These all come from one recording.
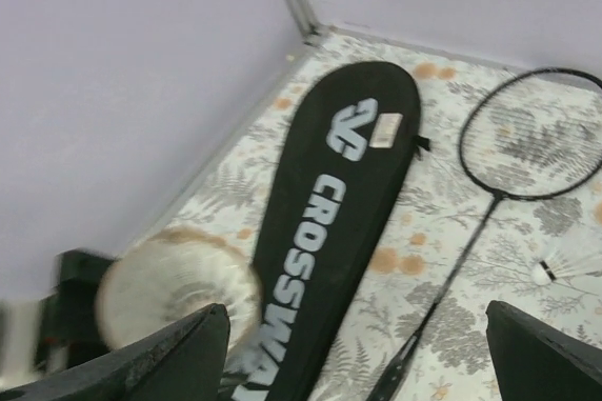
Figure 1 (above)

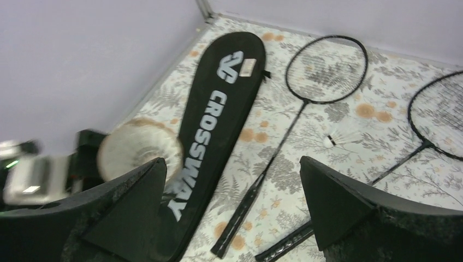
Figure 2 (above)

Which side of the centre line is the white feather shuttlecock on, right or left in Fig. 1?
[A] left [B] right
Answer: B
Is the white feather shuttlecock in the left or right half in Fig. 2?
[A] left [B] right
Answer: B
